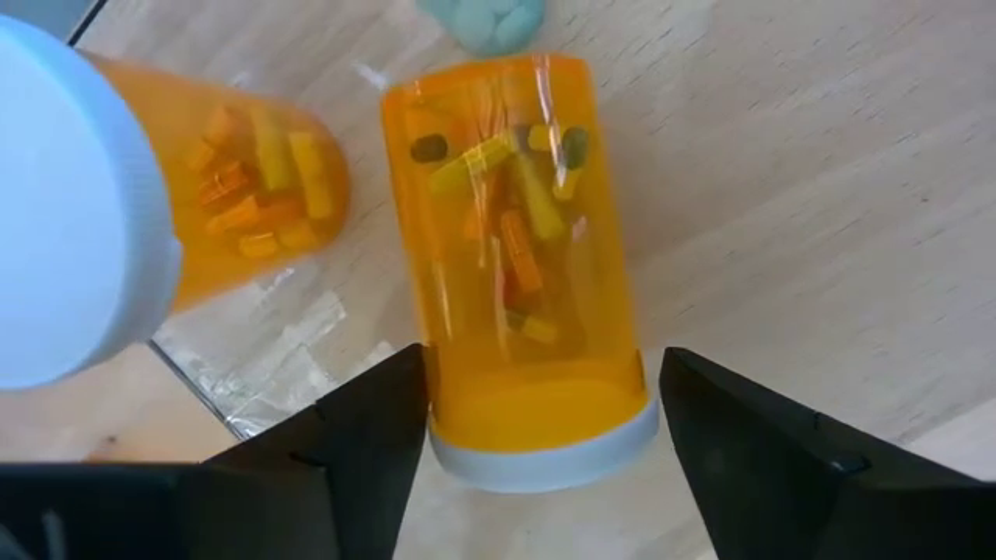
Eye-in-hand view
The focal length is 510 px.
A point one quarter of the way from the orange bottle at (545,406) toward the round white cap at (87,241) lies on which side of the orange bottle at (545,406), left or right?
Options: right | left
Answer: left
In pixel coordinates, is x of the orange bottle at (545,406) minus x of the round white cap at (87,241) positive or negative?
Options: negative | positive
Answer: positive
